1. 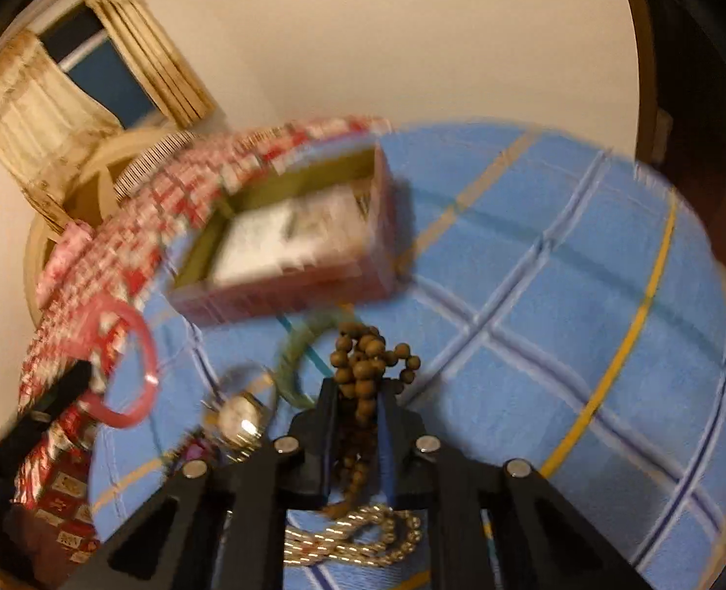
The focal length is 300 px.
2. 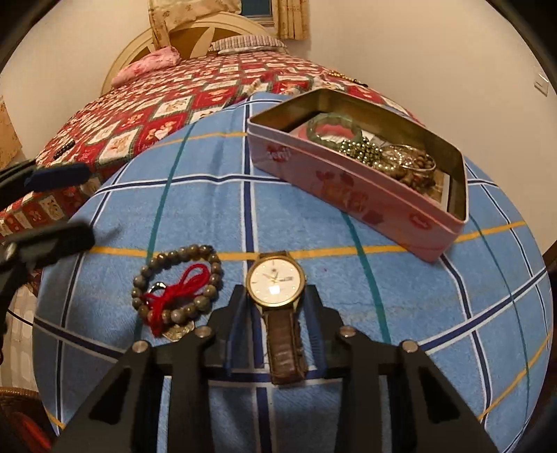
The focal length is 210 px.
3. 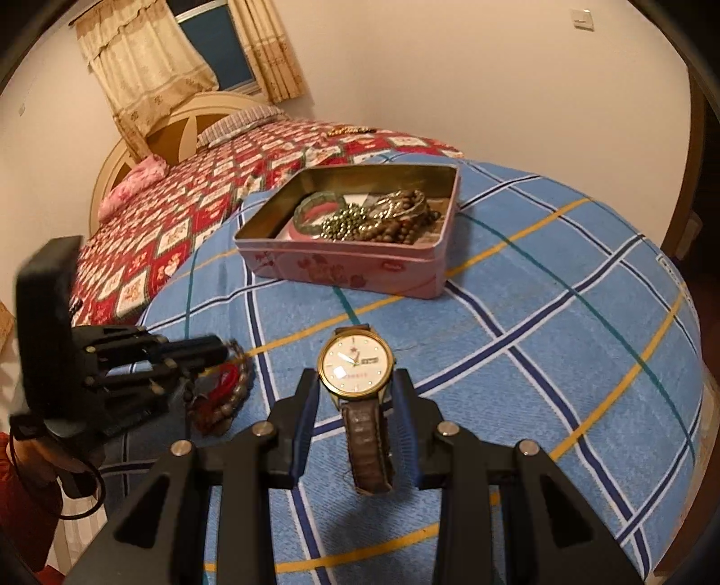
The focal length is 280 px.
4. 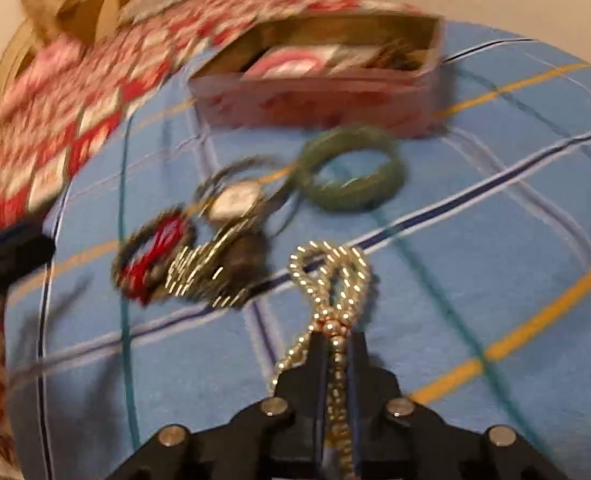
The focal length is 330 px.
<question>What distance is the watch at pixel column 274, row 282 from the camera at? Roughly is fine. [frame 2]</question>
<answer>The watch at pixel column 274, row 282 appears at a camera distance of 5 inches.</answer>
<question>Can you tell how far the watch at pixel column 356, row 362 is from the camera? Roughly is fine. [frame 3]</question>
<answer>In camera coordinates, the watch at pixel column 356, row 362 has a depth of 5 inches.</answer>
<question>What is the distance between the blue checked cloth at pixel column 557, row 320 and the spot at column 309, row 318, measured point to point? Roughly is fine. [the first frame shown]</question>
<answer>A straight line from the blue checked cloth at pixel column 557, row 320 to the spot at column 309, row 318 would be 6 inches long.</answer>
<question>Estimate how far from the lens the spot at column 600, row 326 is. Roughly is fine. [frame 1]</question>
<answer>The scene depth at the spot at column 600, row 326 is 5 inches.</answer>
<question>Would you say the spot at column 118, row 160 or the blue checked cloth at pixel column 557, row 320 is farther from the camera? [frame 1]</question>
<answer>Looking at the spot at column 118, row 160 and the blue checked cloth at pixel column 557, row 320, the one further back is the spot at column 118, row 160.</answer>
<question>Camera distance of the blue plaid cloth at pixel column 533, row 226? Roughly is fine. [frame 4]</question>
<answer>The depth of the blue plaid cloth at pixel column 533, row 226 is 5 inches.</answer>
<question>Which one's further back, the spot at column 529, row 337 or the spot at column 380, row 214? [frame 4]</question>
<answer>For the spot at column 529, row 337 versus the spot at column 380, row 214, the deeper object is the spot at column 380, row 214.</answer>
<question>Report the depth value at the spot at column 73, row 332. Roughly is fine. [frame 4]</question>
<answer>Looking through the camera, the spot at column 73, row 332 is about 6 inches away.</answer>
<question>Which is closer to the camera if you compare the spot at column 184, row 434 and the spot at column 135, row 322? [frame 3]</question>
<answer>In the depth comparison of the spot at column 184, row 434 and the spot at column 135, row 322, the closer one is the spot at column 184, row 434.</answer>
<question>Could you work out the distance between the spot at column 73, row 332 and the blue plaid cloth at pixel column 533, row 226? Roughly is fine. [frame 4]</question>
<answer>Measured point to point, the spot at column 73, row 332 and the blue plaid cloth at pixel column 533, row 226 are 10 inches apart.</answer>
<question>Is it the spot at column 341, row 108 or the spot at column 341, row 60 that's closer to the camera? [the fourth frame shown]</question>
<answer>In the comparison between the spot at column 341, row 108 and the spot at column 341, row 60, the closer to the camera is the spot at column 341, row 108.</answer>
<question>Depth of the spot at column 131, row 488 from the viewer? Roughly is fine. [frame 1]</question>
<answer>Looking through the camera, the spot at column 131, row 488 is about 6 inches away.</answer>
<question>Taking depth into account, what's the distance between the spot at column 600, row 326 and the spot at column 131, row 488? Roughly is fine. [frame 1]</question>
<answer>The spot at column 131, row 488 lies at a distance from the spot at column 600, row 326 of about 14 inches.</answer>
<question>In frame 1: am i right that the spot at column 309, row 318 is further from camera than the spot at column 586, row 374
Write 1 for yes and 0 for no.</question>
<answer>1</answer>
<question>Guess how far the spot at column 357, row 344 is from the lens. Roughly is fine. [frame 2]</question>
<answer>From the look of it, the spot at column 357, row 344 is 3 inches from the camera.</answer>
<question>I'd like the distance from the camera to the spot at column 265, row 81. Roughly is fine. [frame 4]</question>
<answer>Seen from the camera, the spot at column 265, row 81 lies at a depth of 8 inches.</answer>
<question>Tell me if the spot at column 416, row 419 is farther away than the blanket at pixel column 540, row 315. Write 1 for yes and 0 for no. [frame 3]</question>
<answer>0</answer>
